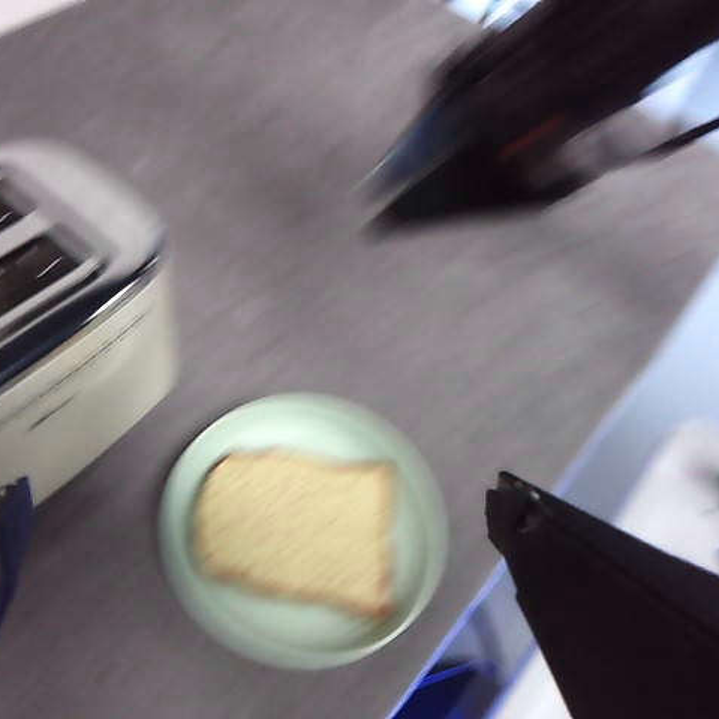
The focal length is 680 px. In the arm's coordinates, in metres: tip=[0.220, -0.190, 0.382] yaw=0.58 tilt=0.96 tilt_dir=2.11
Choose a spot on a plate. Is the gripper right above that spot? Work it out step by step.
Plate: at (301, 635)
Going straight down, the gripper lands: below the image
Offset right in the image: about 0.003 m
Offset up in the image: about -0.033 m (as if seen from straight overhead; perspective puts the point's pixel above the landing spot)
Image right, in the arm's axes = (cos(yaw), sin(yaw)) = (cos(0.58), sin(0.58)) = (0.836, 0.548)
Image up, in the arm's axes = (-sin(yaw), cos(yaw)) = (-0.548, 0.836)
Move = offset right * image right + offset up * image up = 0.003 * (0.836, 0.548) + (-0.033) * (-0.548, 0.836) = (0.021, -0.026) m
Goal = tip + move = (0.220, -0.190) + (0.021, -0.026) = (0.241, -0.216) m
Distance to move = sqrt(0.021^2 + (-0.026)^2) = 0.033 m
Lined up (within 0.02 m)? 0.033 >= 0.02, so no
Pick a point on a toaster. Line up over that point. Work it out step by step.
Toaster: at (11, 375)
Going straight down, the gripper lands: below the image
Offset right in the image: about -0.125 m
Offset up in the image: about 0.149 m
Image right, in the arm's axes = (cos(yaw), sin(yaw)) = (cos(0.58), sin(0.58)) = (0.836, 0.548)
Image up, in the arm's axes = (-sin(yaw), cos(yaw)) = (-0.548, 0.836)
Move = offset right * image right + offset up * image up = -0.125 * (0.836, 0.548) + 0.149 * (-0.548, 0.836) = (-0.186, 0.056) m
Goal = tip + move = (0.220, -0.190) + (-0.186, 0.056) = (0.034, -0.134) m
Distance to move = sqrt((-0.186)^2 + 0.056^2) = 0.194 m
Lined up already (within 0.02 m)? 0.194 >= 0.02, so no
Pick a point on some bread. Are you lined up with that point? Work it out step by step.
Bread: at (331, 520)
Going straight down, the gripper lands: below the image
Offset right in the image: about 0.070 m
Offset up in the image: about 0.138 m
Image right, in the arm's axes = (cos(yaw), sin(yaw)) = (cos(0.58), sin(0.58)) = (0.836, 0.548)
Image up, in the arm's axes = (-sin(yaw), cos(yaw)) = (-0.548, 0.836)
Move = offset right * image right + offset up * image up = 0.070 * (0.836, 0.548) + 0.138 * (-0.548, 0.836) = (-0.017, 0.154) m
Goal = tip + move = (0.220, -0.190) + (-0.017, 0.154) = (0.203, -0.036) m
Distance to move = sqrt((-0.017)^2 + 0.154^2) = 0.155 m
Lined up (within 0.02 m)? 0.155 >= 0.02, so no
